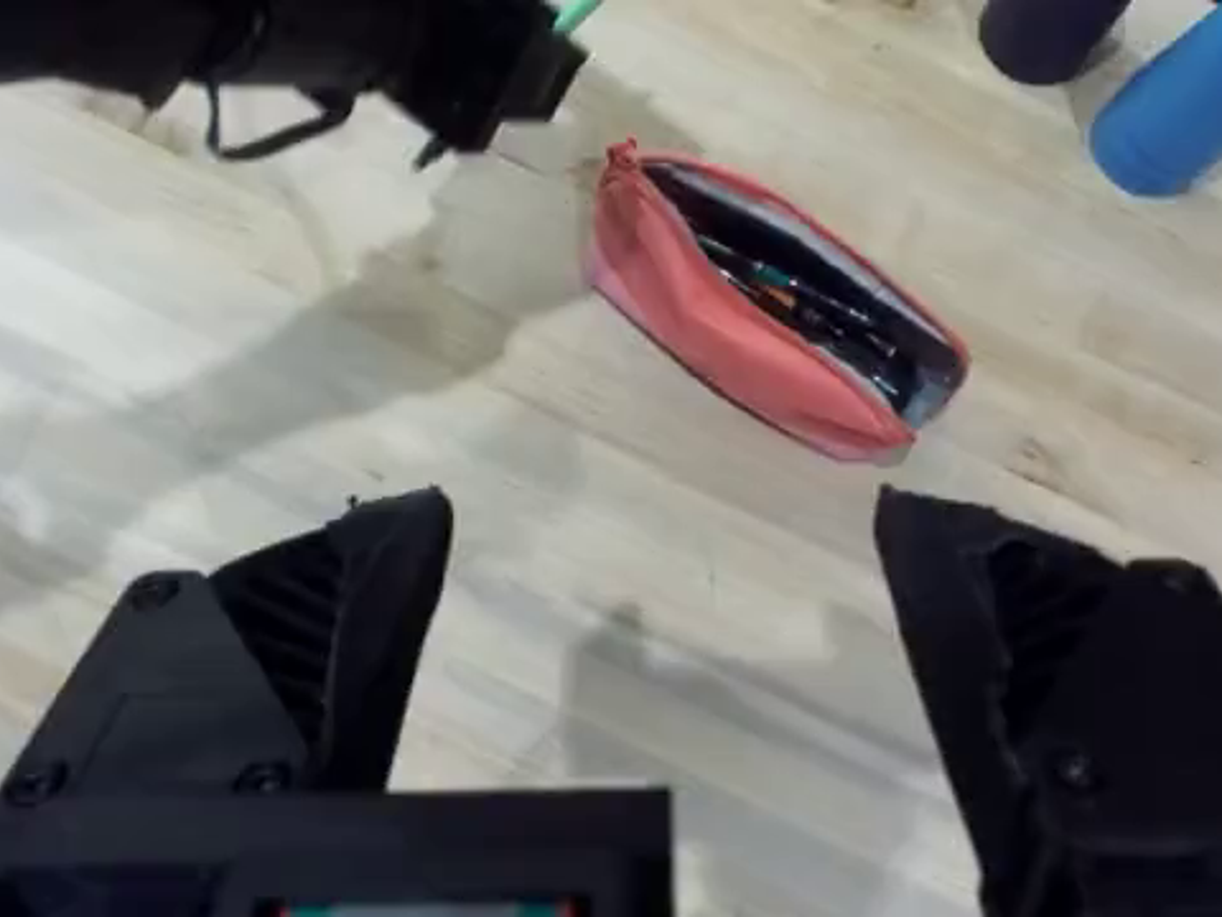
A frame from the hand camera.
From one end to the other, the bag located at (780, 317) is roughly 22.2 cm.
